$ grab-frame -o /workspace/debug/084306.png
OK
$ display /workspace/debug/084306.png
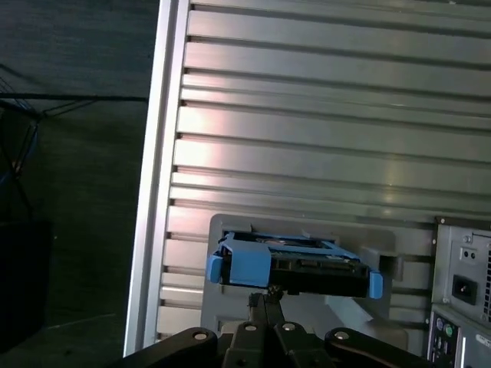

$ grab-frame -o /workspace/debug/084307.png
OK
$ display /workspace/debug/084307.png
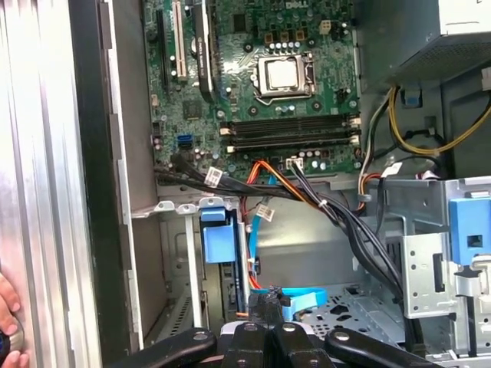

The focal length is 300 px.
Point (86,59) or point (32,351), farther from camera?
point (32,351)

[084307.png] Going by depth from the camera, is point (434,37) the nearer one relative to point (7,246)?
yes

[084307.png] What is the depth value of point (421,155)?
around 30.9cm

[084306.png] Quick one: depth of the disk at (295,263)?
around 20.5cm

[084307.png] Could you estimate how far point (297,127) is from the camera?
around 35.2cm

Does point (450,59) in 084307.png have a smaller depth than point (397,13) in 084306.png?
yes

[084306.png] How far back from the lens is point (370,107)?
around 36.3cm

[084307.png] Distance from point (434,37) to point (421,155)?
around 12.2cm

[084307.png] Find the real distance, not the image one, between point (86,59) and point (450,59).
around 30.1cm

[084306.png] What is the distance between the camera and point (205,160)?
around 36.2cm

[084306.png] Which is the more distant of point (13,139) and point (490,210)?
point (13,139)

